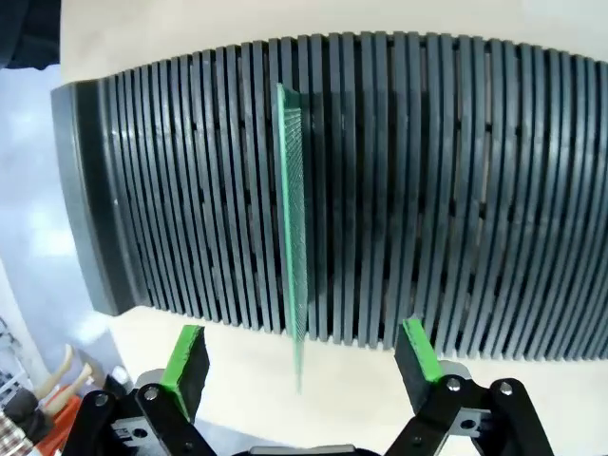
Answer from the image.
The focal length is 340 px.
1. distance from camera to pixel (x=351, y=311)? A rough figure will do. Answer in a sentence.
Pixel (x=351, y=311) is at a depth of 20 centimeters.
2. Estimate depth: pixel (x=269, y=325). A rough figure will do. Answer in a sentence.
From the viewpoint of this photo, pixel (x=269, y=325) is 23 centimeters away.
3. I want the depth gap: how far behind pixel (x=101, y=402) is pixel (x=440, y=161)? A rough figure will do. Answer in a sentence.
Behind pixel (x=101, y=402), at a greater camera distance, sits pixel (x=440, y=161), by 8 centimeters.
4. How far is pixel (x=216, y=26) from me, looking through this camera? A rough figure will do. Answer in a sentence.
Pixel (x=216, y=26) is at a depth of 18 centimeters.
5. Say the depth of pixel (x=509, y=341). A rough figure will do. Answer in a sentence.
Looking through the camera, pixel (x=509, y=341) is about 18 centimeters away.
